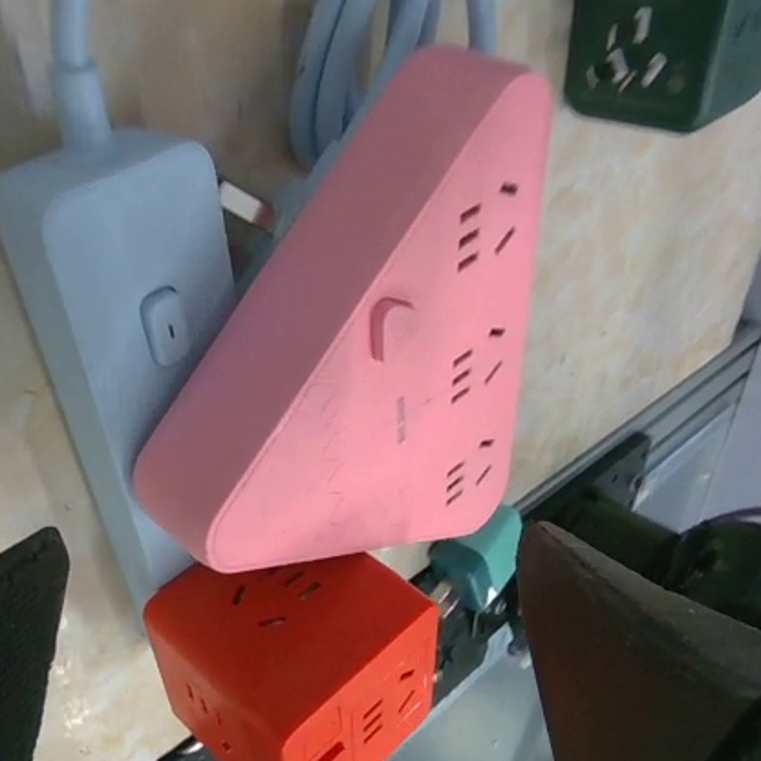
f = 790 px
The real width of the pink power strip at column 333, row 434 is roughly 12.4 centimeters.
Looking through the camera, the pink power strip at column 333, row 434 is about 18.7 centimeters away.
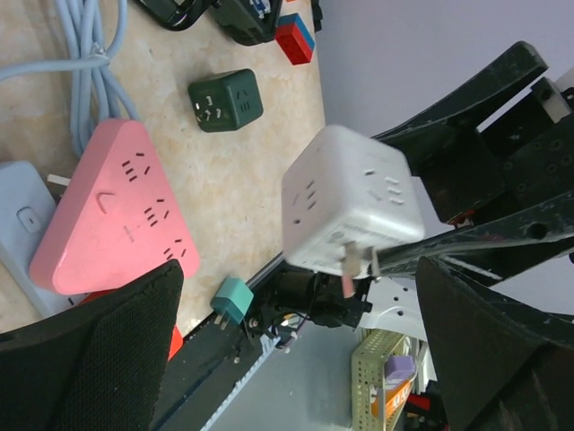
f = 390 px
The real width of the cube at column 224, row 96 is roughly 7.6 centimeters.
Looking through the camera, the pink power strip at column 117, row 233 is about 28.9 centimeters away.
